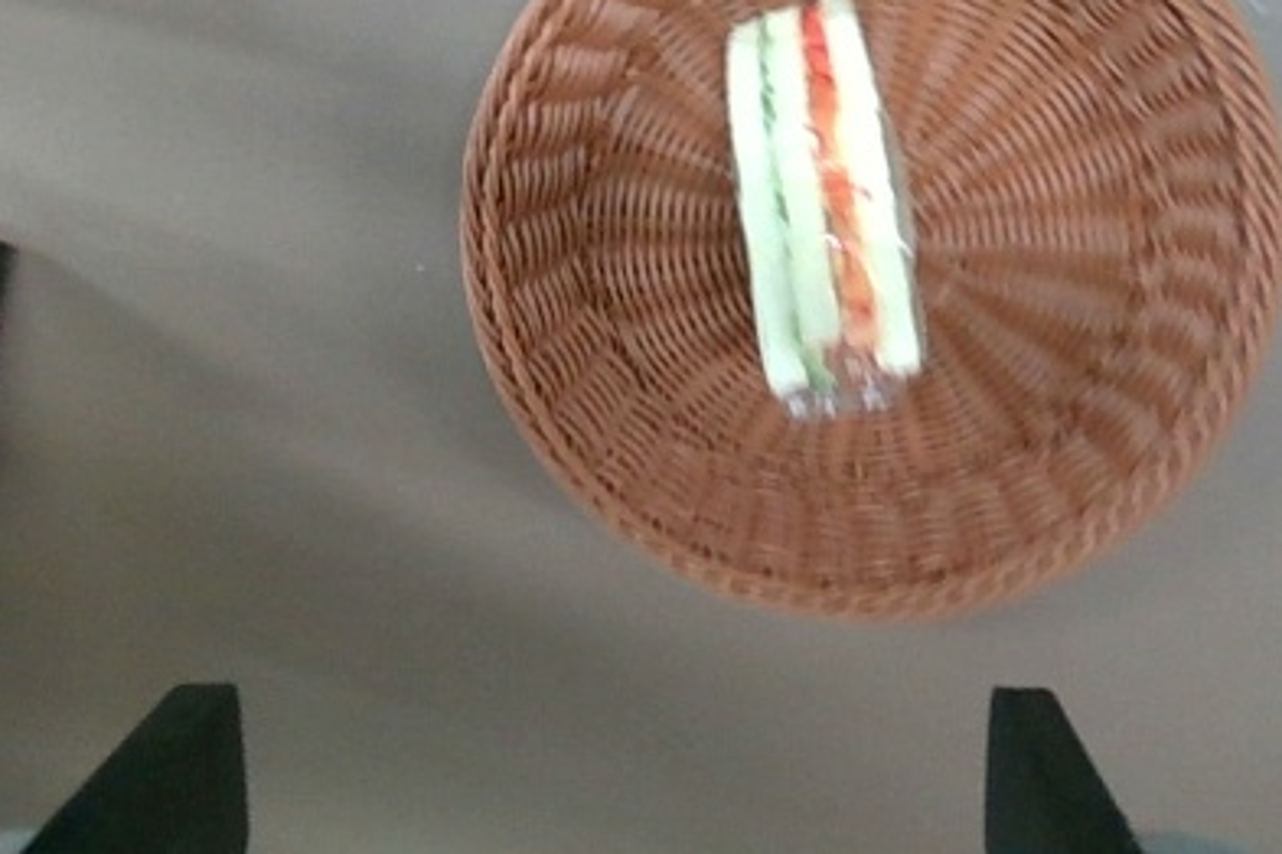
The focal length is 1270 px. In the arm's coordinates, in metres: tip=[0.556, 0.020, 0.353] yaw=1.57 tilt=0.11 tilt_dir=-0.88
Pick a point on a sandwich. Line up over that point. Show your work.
Sandwich: at (820, 200)
Where the gripper would land: (756, 226)
Gap right in the image ~ 0.025 m
Gap up in the image ~ 0.026 m
Image right, in the arm's axes = (cos(yaw), sin(yaw)) = (cos(1.57), sin(1.57)) = (0.001, 1.000)
Image up, in the arm's axes = (-sin(yaw), cos(yaw)) = (-1.000, 0.001)
Move = gap right * image right + gap up * image up = 0.025 * (0.001, 1.000) + 0.026 * (-1.000, 0.001) = (-0.026, 0.025) m
Goal = tip + move = (0.556, 0.020) + (-0.026, 0.025) = (0.530, 0.045) m
Length of the move = sqrt((-0.026)**2 + 0.025**2) = 0.036 m
Lined up before moving (within 0.02 m)? 0.036 >= 0.02, so no
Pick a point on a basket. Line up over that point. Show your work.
Basket: at (614, 448)
Where the gripper would land: (756, 226)
Gap right in the image ~ -0.055 m
Gap up in the image ~ -0.082 m
Image right, in the arm's axes = (cos(yaw), sin(yaw)) = (cos(1.57), sin(1.57)) = (0.001, 1.000)
Image up, in the arm's axes = (-sin(yaw), cos(yaw)) = (-1.000, 0.001)
Move = gap right * image right + gap up * image up = -0.055 * (0.001, 1.000) + (-0.082) * (-1.000, 0.001) = (0.082, -0.055) m
Goal = tip + move = (0.556, 0.020) + (0.082, -0.055) = (0.638, -0.035) m
Length of the move = sqrt(0.082**2 + (-0.055)**2) = 0.099 m
Lined up before moving (within 0.02 m)? 0.099 >= 0.02, so no
